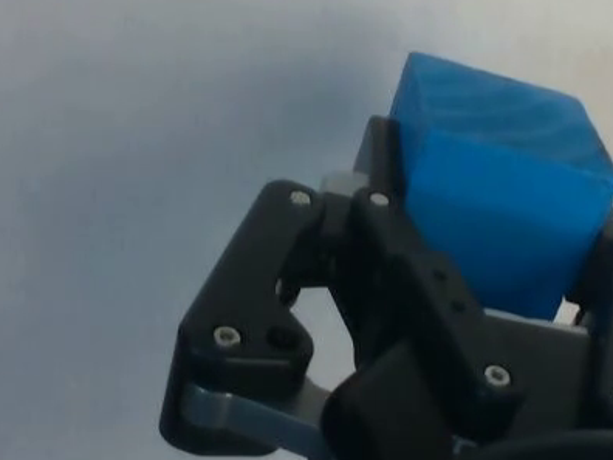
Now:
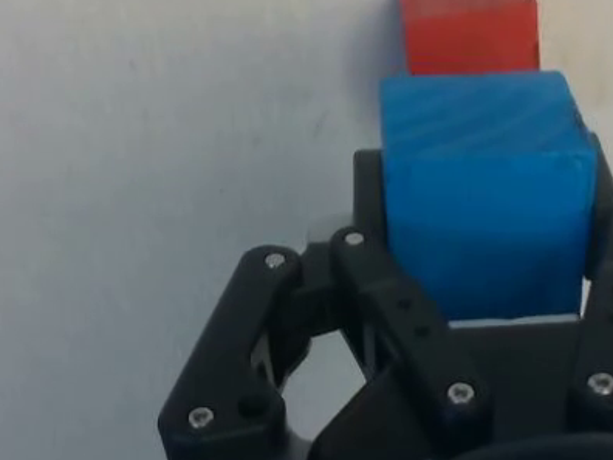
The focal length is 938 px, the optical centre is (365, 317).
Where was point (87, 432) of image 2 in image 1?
out of view
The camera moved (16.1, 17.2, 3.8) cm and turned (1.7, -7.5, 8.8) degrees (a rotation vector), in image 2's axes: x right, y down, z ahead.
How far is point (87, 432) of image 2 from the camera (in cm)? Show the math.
In image 1: out of view, so can't triangulate
Estimated depth ≈ 51.1 cm
